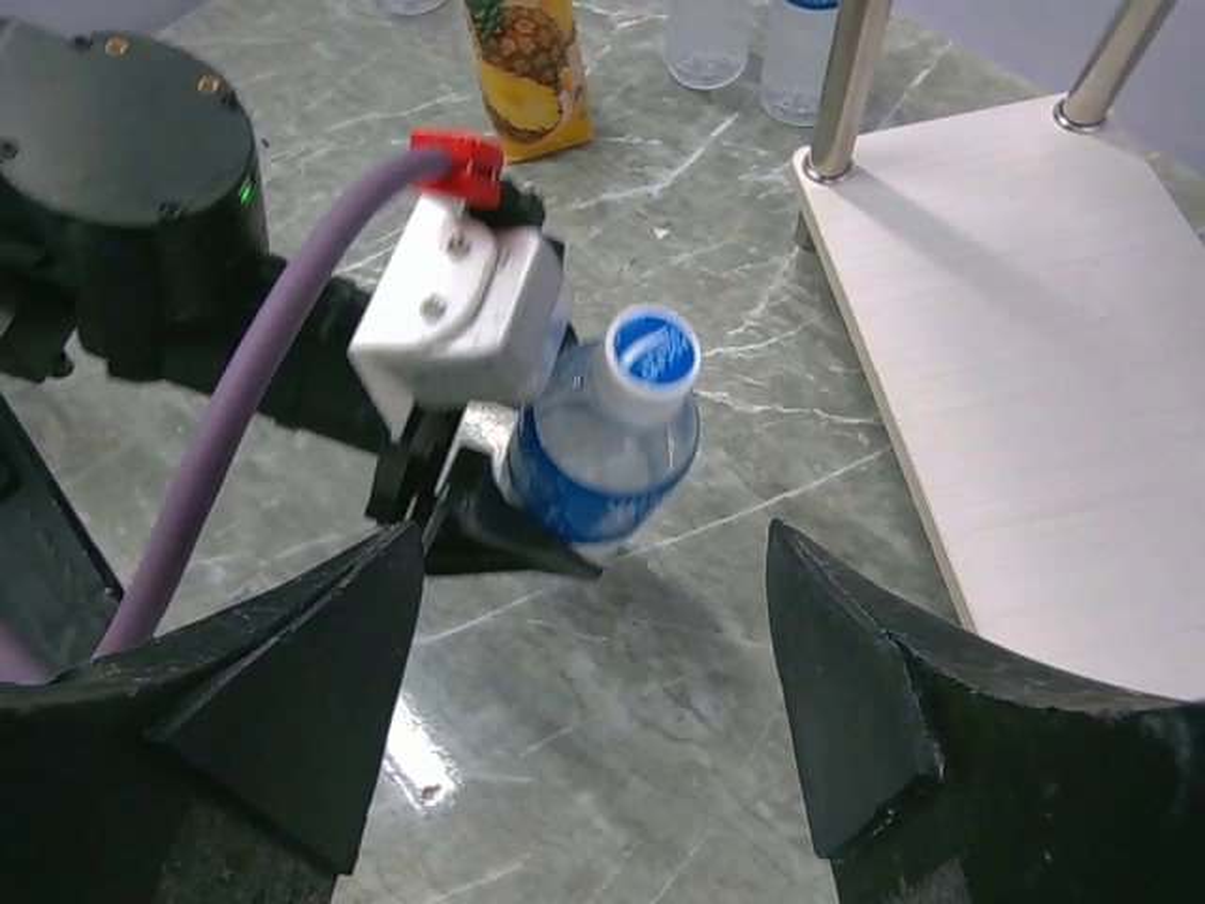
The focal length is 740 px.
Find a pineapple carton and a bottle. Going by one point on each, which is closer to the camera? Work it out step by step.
Pineapple carton: at (524, 38), depth ≈ 46.7 cm
Bottle: at (701, 32), depth ≈ 53.6 cm
Comparison: 46.7 < 53.6
Closer to the camera: pineapple carton
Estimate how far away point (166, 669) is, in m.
0.075
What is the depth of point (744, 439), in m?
0.453
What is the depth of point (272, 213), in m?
0.565
